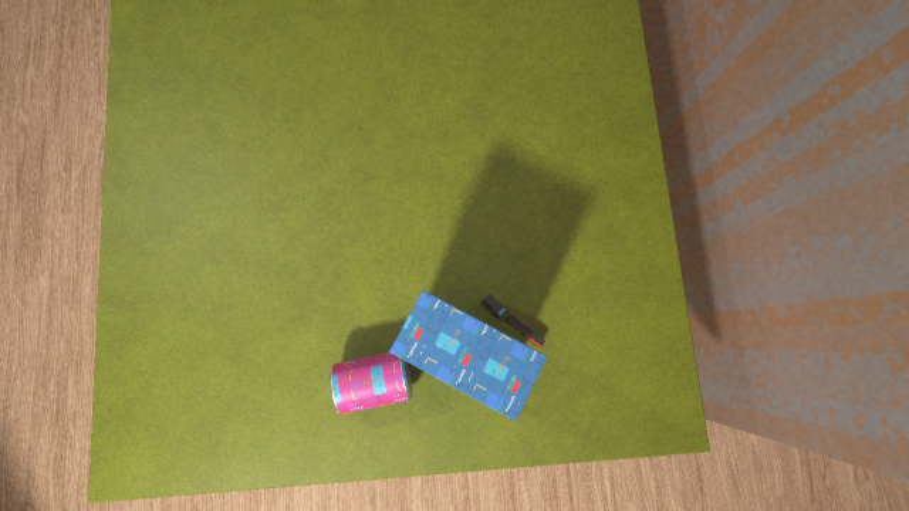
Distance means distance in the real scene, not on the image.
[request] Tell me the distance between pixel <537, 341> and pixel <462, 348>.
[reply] about 23.6 centimeters
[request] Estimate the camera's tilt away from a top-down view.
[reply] about 10 deg
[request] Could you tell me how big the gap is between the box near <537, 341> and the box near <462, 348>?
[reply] about 2.3 centimeters
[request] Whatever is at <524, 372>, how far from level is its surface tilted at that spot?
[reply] about 0 deg
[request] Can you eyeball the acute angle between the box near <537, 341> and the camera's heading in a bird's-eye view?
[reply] about 51 deg
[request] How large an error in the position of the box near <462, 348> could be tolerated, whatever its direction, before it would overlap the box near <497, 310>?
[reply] about 2.7 centimeters
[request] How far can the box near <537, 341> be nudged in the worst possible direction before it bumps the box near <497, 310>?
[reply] about 1.1 centimeters
